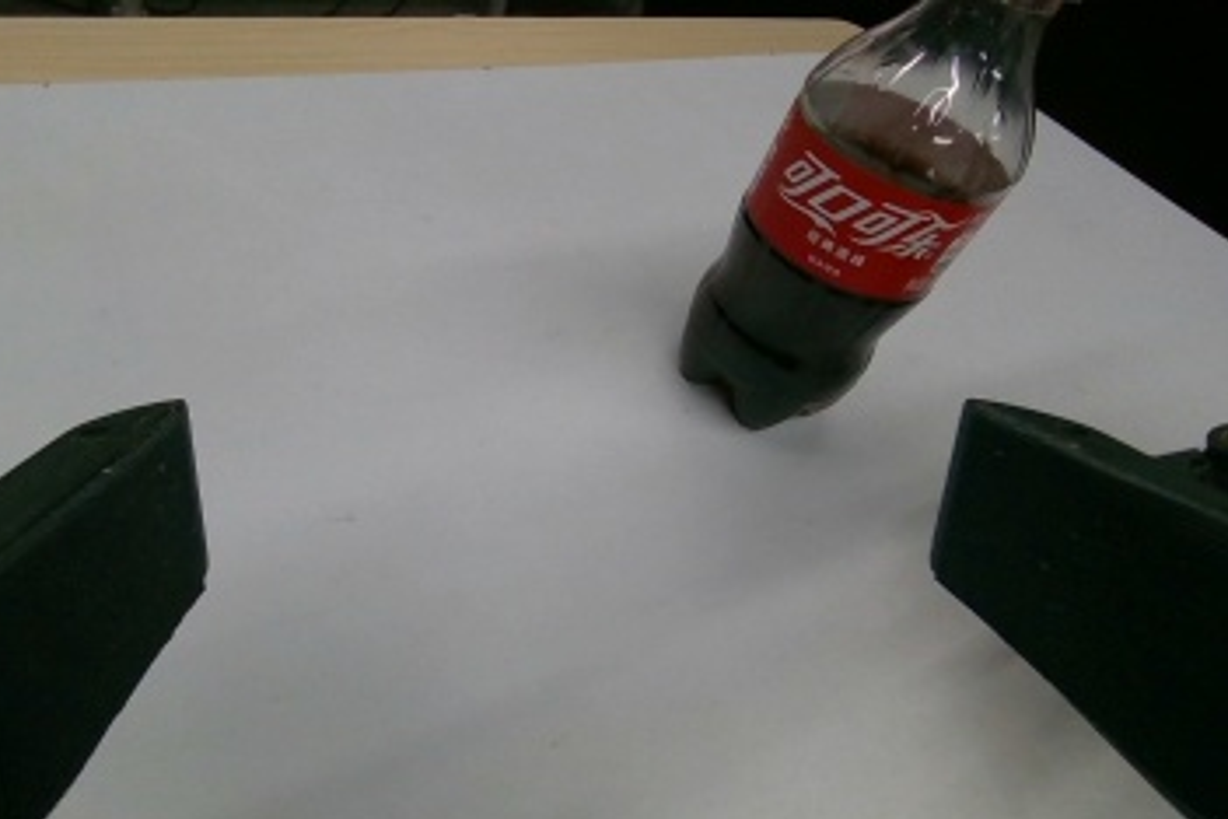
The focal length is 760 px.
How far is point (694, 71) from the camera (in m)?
0.43
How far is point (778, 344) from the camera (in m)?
0.23
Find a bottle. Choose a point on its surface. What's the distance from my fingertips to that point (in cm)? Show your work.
Where the fingertips would meet: at (582, 470), depth ≈ 11.4 cm
Bottle: at (897, 159), depth ≈ 18.9 cm
Ahead = object depth - fingertip depth = 18.9 - 11.4 = 7.5 cm
Right of the fingertips ≈ 8.5 cm
Down from the fingertips ≈ -7.3 cm
Distance = √(ahead² + right² + down²) = √(7.5² + 8.5² + (-7.3)²) = 13.5 cm
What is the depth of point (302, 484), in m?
0.21
